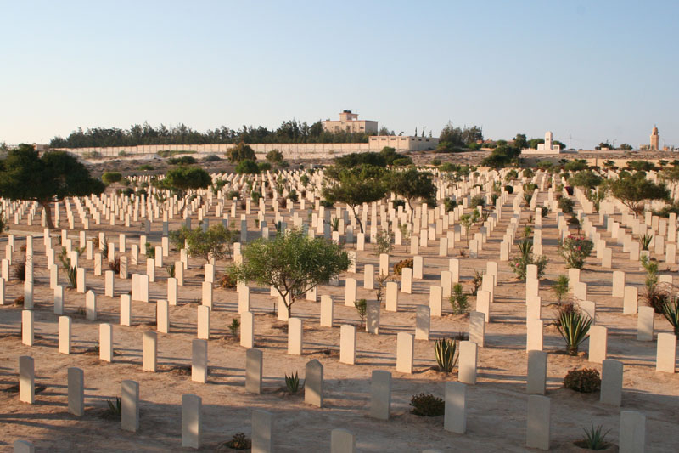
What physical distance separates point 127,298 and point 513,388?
719cm

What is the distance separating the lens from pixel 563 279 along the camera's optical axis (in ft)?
45.6

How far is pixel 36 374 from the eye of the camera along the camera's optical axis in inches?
384

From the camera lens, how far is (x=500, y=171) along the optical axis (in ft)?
202

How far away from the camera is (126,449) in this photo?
7.09 metres

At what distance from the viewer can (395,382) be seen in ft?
30.3

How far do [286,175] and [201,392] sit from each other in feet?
163

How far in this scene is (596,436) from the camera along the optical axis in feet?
22.6

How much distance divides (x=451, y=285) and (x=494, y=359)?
14.2 feet

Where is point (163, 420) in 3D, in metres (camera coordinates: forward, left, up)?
(7.93, 2.10, -2.30)

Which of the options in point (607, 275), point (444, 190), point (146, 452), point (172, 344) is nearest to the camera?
point (146, 452)

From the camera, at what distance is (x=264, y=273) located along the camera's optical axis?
12.0m

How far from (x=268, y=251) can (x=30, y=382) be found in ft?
15.1

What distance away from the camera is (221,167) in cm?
7869

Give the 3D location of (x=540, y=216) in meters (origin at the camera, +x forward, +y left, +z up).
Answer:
(25.88, -7.79, 0.40)

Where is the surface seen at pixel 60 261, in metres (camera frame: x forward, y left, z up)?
(19.41, 8.12, -1.01)

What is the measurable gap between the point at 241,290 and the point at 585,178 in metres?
32.9

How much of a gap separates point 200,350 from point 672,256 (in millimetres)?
14347

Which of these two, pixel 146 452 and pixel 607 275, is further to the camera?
pixel 607 275

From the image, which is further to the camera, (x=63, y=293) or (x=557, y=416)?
(x=63, y=293)

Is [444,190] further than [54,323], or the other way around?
[444,190]

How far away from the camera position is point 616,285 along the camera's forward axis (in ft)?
47.1

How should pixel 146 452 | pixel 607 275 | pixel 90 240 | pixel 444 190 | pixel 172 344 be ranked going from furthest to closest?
pixel 444 190
pixel 90 240
pixel 607 275
pixel 172 344
pixel 146 452
